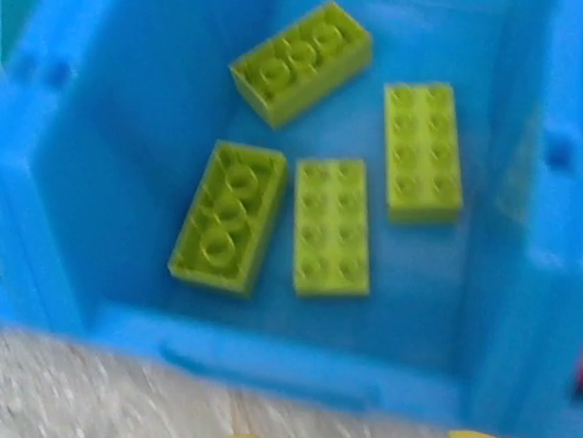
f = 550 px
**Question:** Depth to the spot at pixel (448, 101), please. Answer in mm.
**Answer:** 250 mm

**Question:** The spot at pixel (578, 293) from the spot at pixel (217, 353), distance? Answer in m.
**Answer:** 0.113 m

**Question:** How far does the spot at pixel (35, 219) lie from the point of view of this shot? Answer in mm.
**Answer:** 164 mm

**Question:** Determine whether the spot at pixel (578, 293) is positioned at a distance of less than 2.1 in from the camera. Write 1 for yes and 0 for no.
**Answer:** 0

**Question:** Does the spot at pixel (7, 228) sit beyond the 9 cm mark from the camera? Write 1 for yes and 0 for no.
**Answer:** 1

